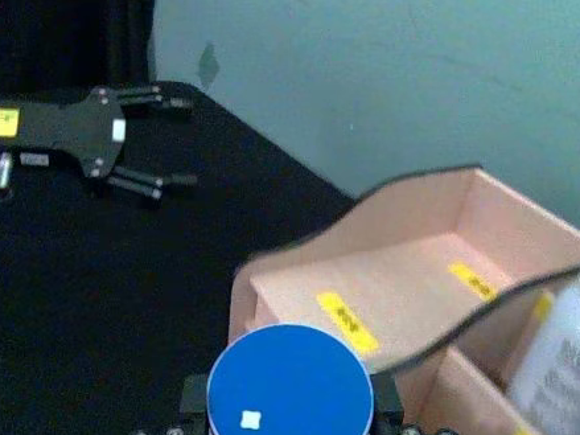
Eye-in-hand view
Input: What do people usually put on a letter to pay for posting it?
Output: A postage stamp
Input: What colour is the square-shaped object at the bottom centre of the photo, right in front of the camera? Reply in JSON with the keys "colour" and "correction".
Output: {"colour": "blue", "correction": "The object is round, not square."}
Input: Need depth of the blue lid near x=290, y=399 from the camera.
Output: 14.3 cm.
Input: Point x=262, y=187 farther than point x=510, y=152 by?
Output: 17.4 cm.
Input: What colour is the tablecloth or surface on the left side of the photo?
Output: It is black.
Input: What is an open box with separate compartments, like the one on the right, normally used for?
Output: It is normally used for storing and sorting items.
